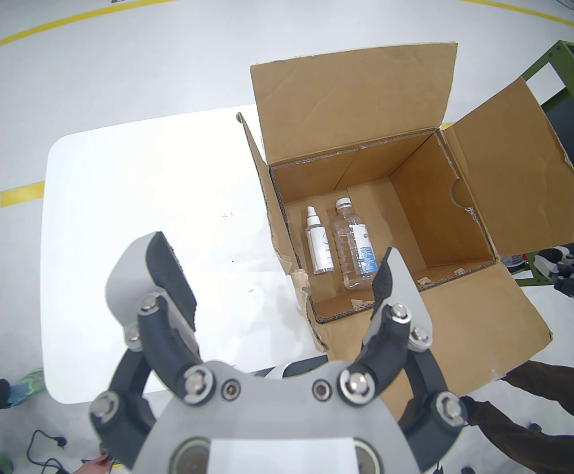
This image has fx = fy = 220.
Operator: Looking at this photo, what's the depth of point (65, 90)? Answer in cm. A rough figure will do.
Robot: 121 centimetres
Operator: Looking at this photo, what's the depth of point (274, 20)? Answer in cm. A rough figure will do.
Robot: 141 centimetres
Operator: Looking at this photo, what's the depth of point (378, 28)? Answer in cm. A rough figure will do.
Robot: 146 centimetres
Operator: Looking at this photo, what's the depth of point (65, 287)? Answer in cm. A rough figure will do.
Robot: 41 centimetres
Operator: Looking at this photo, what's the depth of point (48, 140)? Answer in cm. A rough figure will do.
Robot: 113 centimetres
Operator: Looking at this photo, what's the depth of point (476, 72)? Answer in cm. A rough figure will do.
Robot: 143 centimetres
